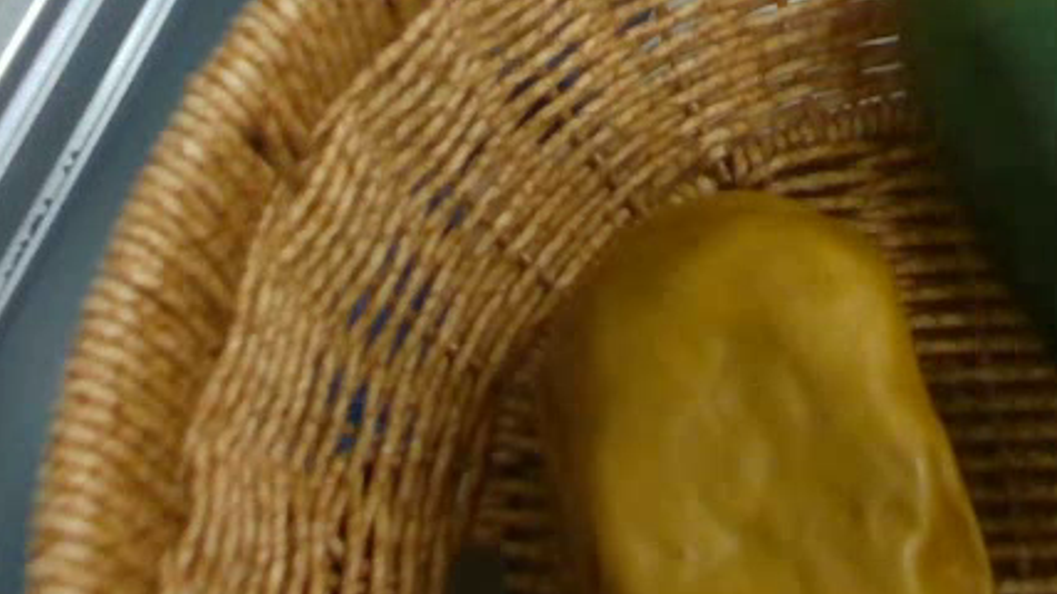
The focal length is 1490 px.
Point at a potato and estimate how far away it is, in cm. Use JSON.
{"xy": [768, 520], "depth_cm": 19.5}
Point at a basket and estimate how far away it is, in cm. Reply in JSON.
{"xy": [597, 3], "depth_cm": 24.0}
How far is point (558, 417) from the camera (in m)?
0.214
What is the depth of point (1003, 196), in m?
0.225
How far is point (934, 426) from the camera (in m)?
0.200
